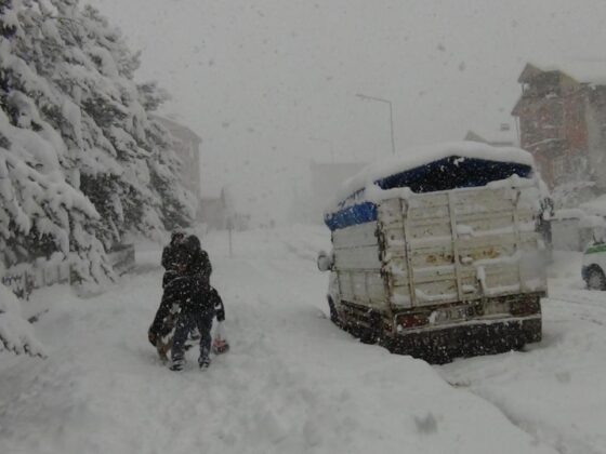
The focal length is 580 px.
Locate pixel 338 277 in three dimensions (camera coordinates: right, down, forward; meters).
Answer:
(0.62, 0.88, 10.10)

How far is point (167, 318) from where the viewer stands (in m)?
7.95

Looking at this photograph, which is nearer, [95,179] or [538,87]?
[95,179]

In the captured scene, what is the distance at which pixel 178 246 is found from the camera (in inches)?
307

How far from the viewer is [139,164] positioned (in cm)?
1710

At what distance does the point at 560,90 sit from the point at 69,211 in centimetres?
3590

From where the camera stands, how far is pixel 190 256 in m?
7.71

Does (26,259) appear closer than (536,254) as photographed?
No

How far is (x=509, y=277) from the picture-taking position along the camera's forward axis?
7.48 meters

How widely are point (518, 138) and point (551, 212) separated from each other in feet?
115

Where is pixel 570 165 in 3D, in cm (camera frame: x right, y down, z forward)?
(1626, -371, 3519)

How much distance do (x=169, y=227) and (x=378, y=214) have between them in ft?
54.9

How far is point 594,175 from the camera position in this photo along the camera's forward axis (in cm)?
3439

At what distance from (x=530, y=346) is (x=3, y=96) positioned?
7.69 m

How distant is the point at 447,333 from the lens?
24.0 ft

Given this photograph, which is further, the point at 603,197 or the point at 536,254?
the point at 603,197

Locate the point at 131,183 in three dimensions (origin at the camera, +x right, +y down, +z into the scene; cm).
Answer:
(-434, -111, 1451)

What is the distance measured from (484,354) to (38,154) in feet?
19.4

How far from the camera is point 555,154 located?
37.7 meters

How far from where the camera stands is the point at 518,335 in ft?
24.7

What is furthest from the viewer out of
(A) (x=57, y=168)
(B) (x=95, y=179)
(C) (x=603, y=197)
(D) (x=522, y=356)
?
(C) (x=603, y=197)

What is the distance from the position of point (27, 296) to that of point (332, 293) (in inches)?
235

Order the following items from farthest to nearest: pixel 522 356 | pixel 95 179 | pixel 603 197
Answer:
pixel 603 197 > pixel 95 179 > pixel 522 356
